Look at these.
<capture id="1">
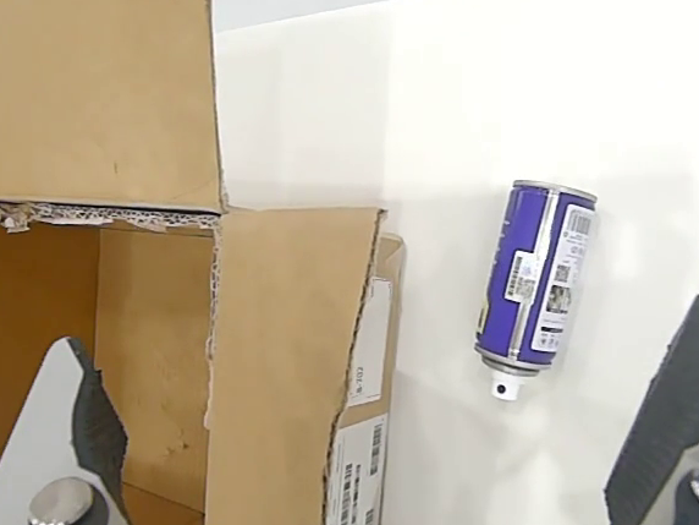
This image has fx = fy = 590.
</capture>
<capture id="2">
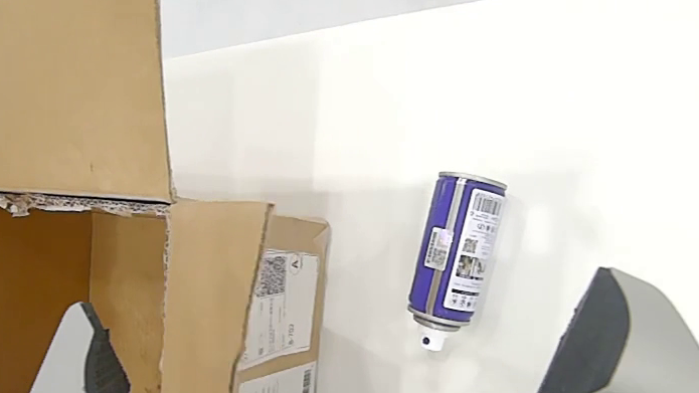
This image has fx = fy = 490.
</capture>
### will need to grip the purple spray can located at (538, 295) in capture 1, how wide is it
4.5 centimetres

